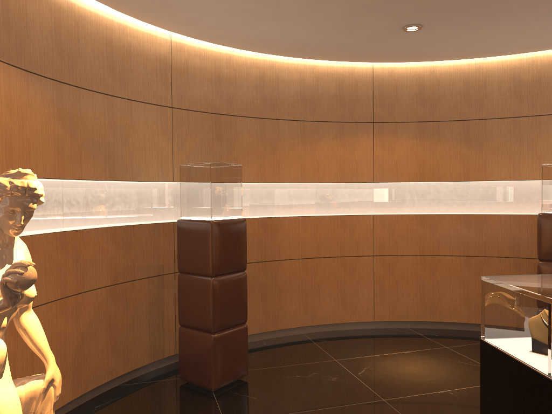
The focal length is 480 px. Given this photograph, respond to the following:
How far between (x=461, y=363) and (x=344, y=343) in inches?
50.3

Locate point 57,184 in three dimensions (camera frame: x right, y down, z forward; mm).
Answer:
(-1663, -171, 3647)

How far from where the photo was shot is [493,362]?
270cm

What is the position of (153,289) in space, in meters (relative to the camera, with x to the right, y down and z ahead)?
(-1.18, 0.80, 4.63)

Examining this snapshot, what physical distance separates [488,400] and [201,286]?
2.37 m

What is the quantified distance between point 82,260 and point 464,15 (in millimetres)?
3950

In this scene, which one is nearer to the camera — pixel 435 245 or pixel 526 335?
pixel 526 335

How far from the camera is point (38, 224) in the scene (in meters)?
3.44

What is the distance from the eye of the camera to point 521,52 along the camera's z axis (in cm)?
545

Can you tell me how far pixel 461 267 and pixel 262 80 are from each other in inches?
130

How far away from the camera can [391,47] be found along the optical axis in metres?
5.22

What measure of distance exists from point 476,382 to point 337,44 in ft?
11.8

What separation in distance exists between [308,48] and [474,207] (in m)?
2.77

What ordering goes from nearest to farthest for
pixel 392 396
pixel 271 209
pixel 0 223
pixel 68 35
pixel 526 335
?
pixel 0 223, pixel 526 335, pixel 68 35, pixel 392 396, pixel 271 209

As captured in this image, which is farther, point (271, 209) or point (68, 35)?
point (271, 209)

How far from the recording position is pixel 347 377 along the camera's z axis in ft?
14.7

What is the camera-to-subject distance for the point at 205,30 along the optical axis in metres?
4.64

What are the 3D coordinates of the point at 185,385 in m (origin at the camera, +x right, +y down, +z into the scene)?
(-0.82, 1.61, 4.32)

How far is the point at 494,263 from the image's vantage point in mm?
5785

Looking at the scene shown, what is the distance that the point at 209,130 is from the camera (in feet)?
16.9

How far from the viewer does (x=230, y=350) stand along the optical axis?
4237mm

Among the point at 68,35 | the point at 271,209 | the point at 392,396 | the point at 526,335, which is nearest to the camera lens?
the point at 526,335

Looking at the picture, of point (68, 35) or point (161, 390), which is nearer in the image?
point (68, 35)
